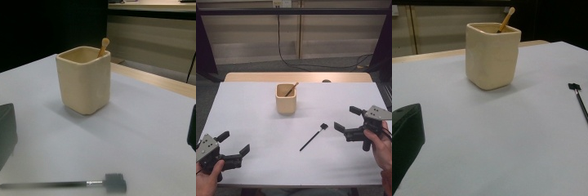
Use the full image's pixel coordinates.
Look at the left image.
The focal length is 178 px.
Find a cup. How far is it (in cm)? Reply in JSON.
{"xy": [84, 79], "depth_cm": 30.1}
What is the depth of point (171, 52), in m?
1.379
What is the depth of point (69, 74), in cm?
31.4
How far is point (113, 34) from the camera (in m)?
1.673
